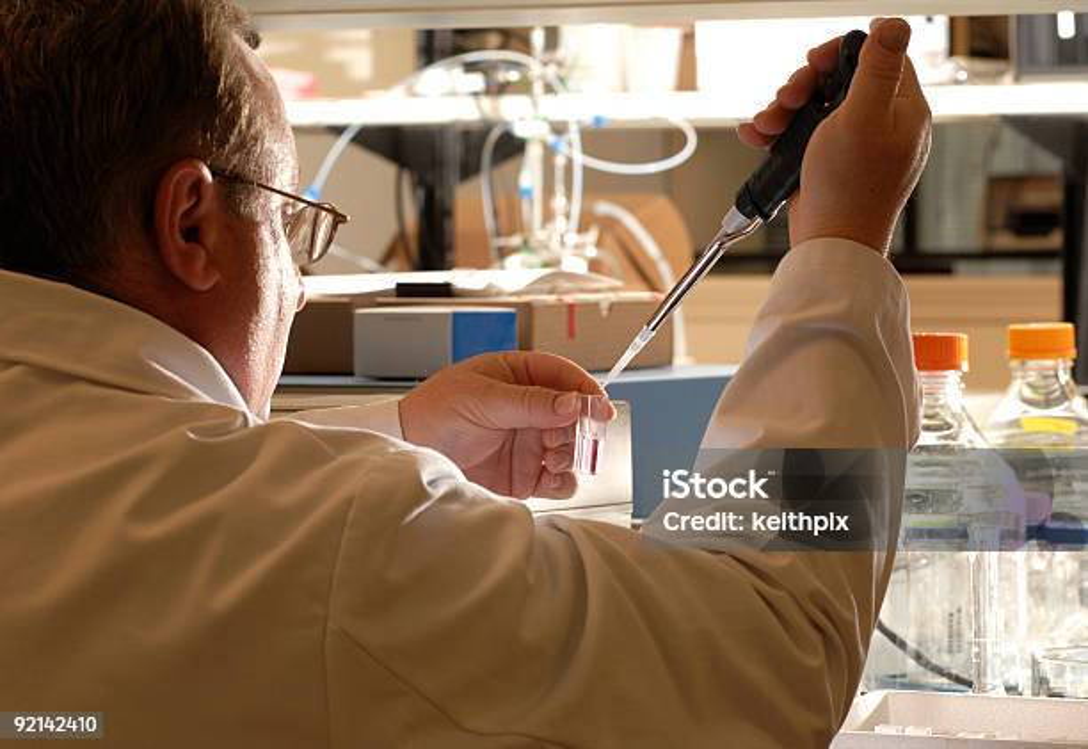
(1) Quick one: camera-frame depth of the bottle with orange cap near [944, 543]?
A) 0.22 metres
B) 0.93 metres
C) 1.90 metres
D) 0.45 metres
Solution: C) 1.90 metres
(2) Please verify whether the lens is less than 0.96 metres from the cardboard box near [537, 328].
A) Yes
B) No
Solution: B) No
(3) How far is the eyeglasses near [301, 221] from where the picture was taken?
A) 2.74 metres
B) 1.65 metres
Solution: B) 1.65 metres
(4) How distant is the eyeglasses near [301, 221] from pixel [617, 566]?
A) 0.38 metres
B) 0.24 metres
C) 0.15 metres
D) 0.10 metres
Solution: A) 0.38 metres
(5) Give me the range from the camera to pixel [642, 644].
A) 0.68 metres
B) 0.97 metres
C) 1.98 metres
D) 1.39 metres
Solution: D) 1.39 metres
